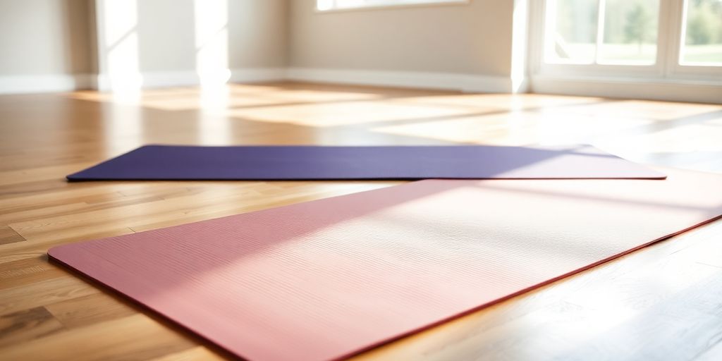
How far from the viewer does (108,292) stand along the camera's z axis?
50.9 inches

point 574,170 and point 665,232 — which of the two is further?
point 574,170

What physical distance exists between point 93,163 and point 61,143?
0.60 m

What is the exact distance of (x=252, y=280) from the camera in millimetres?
1324

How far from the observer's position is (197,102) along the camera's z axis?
5246mm

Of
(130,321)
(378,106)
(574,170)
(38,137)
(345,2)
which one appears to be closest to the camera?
(130,321)

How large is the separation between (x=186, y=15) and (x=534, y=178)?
17.7 ft

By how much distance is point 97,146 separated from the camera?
3.09m

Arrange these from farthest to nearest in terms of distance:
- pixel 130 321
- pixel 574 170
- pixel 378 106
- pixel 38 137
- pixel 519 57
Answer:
pixel 519 57, pixel 378 106, pixel 38 137, pixel 574 170, pixel 130 321

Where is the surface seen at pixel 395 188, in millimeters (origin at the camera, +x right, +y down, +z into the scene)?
(104, 24, 2166)

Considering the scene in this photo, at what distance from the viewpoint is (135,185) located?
226cm

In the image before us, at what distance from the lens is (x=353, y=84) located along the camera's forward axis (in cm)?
720

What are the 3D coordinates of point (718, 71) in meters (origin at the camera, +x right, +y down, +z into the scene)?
(2.43, -0.74, 4.96)

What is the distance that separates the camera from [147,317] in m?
1.18

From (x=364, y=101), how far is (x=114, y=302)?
13.4ft

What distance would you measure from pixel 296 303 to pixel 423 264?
1.03 ft

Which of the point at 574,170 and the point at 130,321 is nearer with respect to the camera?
the point at 130,321

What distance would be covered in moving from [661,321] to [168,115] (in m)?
3.61

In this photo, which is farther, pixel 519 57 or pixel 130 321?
pixel 519 57

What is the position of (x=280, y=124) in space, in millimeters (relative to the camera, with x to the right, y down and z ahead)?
(-432, -300, 3891)

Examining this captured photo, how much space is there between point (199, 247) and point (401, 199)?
66 cm

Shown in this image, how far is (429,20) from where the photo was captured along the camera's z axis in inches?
256

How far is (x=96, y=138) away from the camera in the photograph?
3326mm
